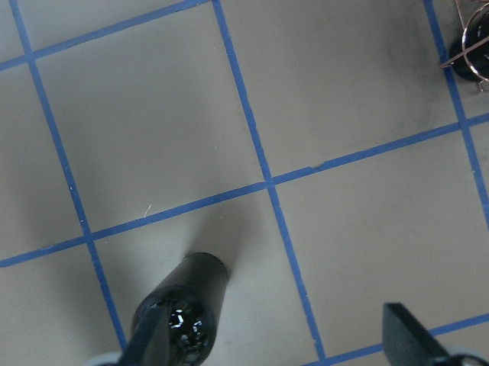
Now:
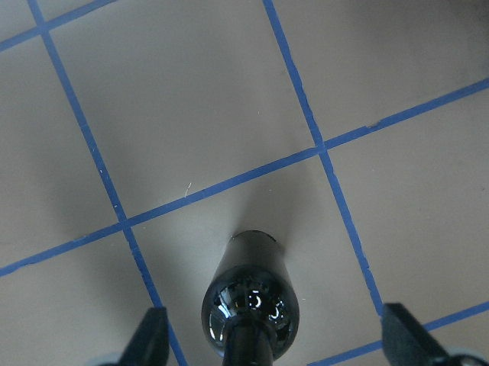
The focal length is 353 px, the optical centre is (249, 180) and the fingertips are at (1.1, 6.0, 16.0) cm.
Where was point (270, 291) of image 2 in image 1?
[192, 312]
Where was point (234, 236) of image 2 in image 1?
[186, 257]
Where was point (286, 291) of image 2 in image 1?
[206, 313]
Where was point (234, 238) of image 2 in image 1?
[186, 258]
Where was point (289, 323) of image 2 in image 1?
[205, 339]
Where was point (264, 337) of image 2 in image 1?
[175, 351]
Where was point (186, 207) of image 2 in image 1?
[145, 226]
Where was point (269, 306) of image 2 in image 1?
[187, 324]
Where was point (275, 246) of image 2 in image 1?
[219, 269]
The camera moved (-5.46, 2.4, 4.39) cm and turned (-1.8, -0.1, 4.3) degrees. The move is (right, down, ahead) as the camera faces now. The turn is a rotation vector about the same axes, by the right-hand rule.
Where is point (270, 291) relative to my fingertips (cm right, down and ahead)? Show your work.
Same point in image 1: (192, 312)
Lens distortion: small
Corrected for the turn = (192, 312) rotated by (1.8, 0.1, -4.3) degrees = (203, 303)
Disparity in x = 203 − 270 = -67 px
Pixels from centre = 203 − 249 = -46 px
Depth = (focal length × move right − pixels from centre × move ahead) ÷ disparity = (353 × (-5.46) − (-46) × 4.39) ÷ (-67) = (-1927.38 − (-201.94)) ÷ (-67) = -1725.44 ÷ (-67) = 25.8 cm
Right of the camera = (x − centre x) × depth ÷ focal length = (270 − 249) × 25.8 ÷ 353 = 1.5 cm
Down from the camera = (y − centre y) × depth ÷ focal length = (291 − 180) × 25.8 ÷ 353 = 8.1 cm
Offset = (right, down, depth) − fingertips = (1.5, 8.1, 25.8) − (1.1, 6.0, 16.0) = (0.4, 2.1, 9.8) cm
Between the fingers? no
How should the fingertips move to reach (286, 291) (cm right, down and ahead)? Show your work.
Same point in image 1: (206, 313)
Lens distortion: small
Corrected for the turn = (206, 313) rotated by (1.8, 0.1, -4.3) degrees = (217, 303)
Disparity in x = 217 − 286 = -69 px
Pixels from centre = 217 − 249 = -32 px
Depth = (focal length × move right − pixels from centre × move ahead) ÷ disparity = (353 × (-5.46) − (-32) × 4.39) ÷ (-69) = (-1927.38 − (-140.48)) ÷ (-69) = -1786.9 ÷ (-69) = 25.9 cm
Right of the camera = (x − centre x) × depth ÷ focal length = (286 − 249) × 25.9 ÷ 353 = 2.7 cm
Down from the camera = (y − centre y) × depth ÷ focal length = (291 − 180) × 25.9 ÷ 353 = 8.1 cm
Offset = (right, down, depth) − fingertips = (2.7, 8.1, 25.9) − (1.1, 6.0, 16.0) = (1.6, 2.1, 9.9) cm
Between the fingers? no
